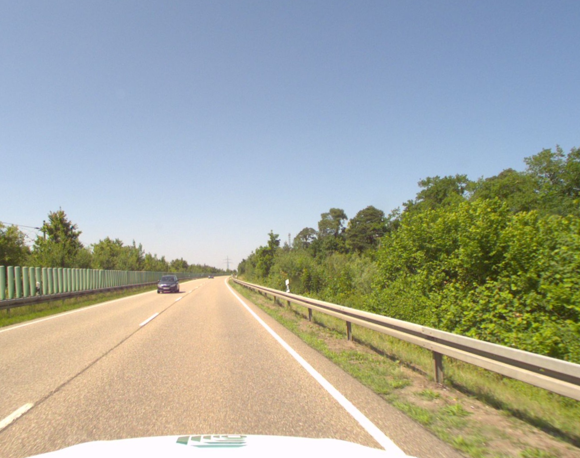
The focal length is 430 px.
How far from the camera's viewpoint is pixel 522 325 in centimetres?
912

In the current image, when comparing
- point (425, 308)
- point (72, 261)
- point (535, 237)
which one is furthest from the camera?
point (72, 261)

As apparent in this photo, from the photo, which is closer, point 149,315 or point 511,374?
point 511,374

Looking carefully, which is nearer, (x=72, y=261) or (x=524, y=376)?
(x=524, y=376)

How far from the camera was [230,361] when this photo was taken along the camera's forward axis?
7378 millimetres

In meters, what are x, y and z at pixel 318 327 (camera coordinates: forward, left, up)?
(13.09, -0.73, -2.92)

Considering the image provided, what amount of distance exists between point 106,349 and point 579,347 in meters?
8.02

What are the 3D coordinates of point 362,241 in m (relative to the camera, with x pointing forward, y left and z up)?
(82.67, -12.21, -2.63)

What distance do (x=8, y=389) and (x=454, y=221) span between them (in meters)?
11.3

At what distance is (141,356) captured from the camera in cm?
752

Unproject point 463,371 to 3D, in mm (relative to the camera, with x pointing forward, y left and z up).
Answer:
(8236, -2966, -2526)

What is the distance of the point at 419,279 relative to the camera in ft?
44.0

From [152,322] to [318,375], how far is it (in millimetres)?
8156

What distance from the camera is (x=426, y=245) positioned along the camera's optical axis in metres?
13.4

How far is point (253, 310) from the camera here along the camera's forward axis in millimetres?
17728

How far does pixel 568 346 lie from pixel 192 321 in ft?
31.2

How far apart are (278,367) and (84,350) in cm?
416

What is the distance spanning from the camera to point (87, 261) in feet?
109

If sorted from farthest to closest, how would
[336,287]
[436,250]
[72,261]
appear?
[72,261] > [336,287] > [436,250]

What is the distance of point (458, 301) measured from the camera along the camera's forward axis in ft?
39.7

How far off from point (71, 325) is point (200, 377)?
8015 millimetres

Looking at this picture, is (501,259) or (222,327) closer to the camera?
(501,259)

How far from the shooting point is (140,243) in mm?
57872
